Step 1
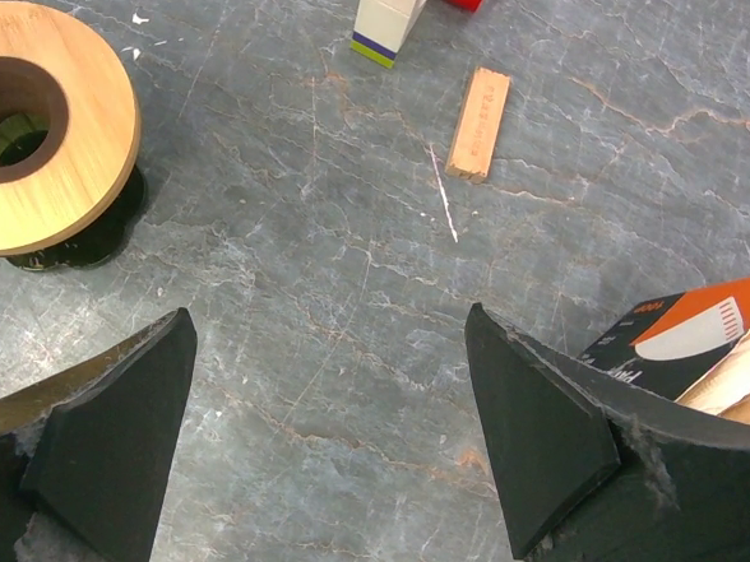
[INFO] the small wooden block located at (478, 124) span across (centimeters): 2.7
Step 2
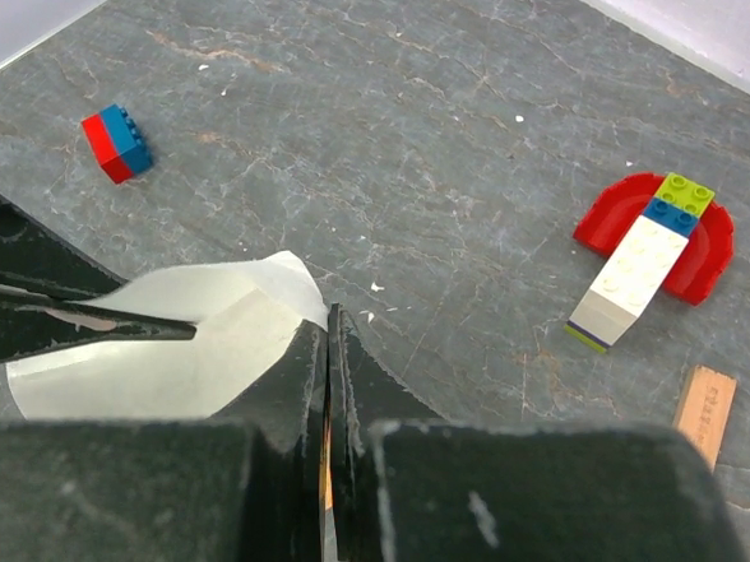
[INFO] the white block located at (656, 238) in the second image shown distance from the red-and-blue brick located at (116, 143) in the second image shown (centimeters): 44.4
